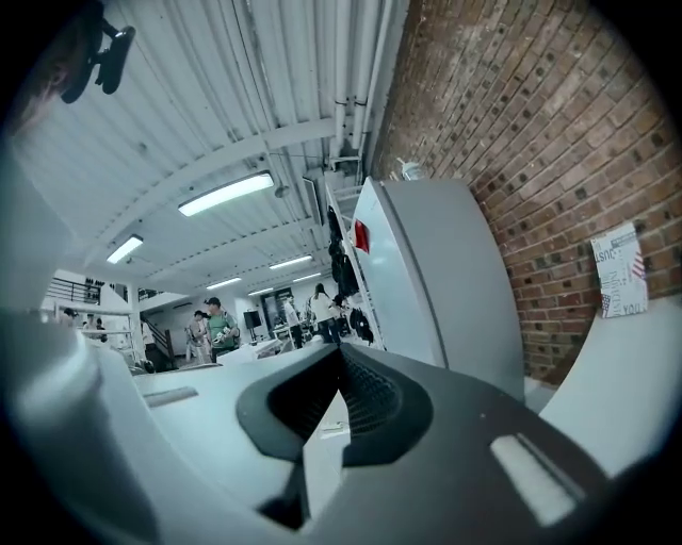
In this picture, how far from the camera is the spot at pixel column 471, row 234 (m)? Format: JSON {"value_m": 0.58}
How far is the spot at pixel column 482, row 226 from me, looking through this camera (m)? Format: JSON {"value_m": 0.60}
For this image, determine the depth of the spot at pixel column 442, row 350. (Unit: m) Format: JSON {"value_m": 0.46}
Distance of the spot at pixel column 471, row 234 relative to the spot at pixel column 244, row 151 (m)? Format: JSON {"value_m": 2.01}
